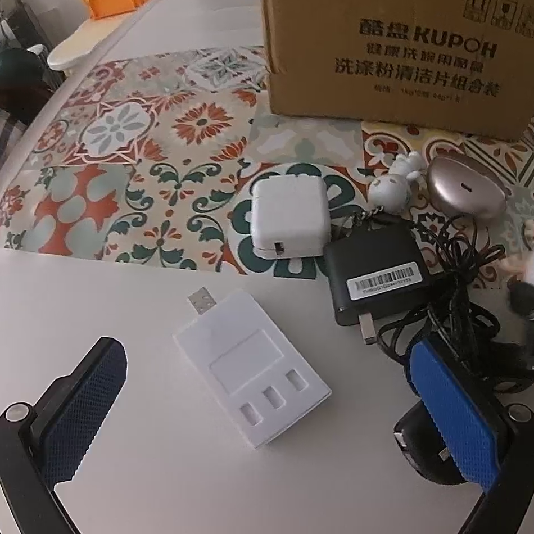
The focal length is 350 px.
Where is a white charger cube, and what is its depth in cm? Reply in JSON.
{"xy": [289, 206], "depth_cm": 19.4}
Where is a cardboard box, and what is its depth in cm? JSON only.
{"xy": [383, 23], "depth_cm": 18.8}
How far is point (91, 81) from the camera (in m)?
0.364
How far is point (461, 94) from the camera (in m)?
0.222
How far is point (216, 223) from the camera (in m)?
0.231
